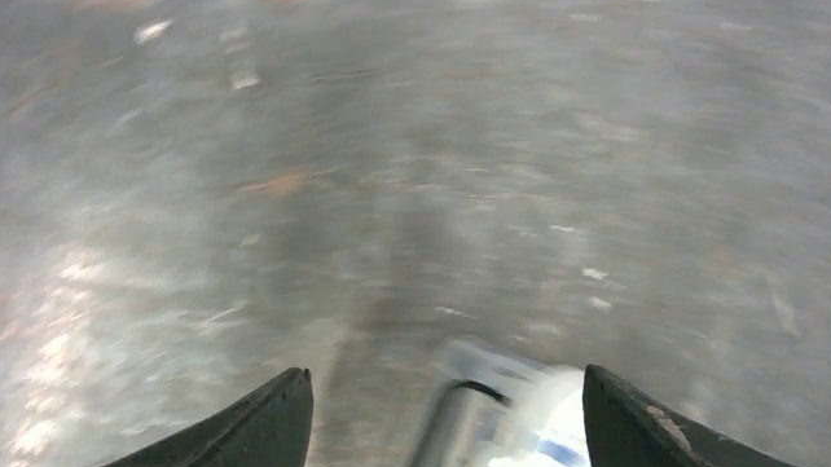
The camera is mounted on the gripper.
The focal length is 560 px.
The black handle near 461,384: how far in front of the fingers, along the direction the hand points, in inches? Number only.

4.9

